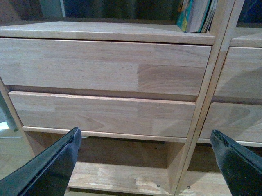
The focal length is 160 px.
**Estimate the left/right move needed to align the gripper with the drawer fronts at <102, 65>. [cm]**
left 8 cm

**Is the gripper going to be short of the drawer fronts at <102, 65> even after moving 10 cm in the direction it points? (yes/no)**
yes

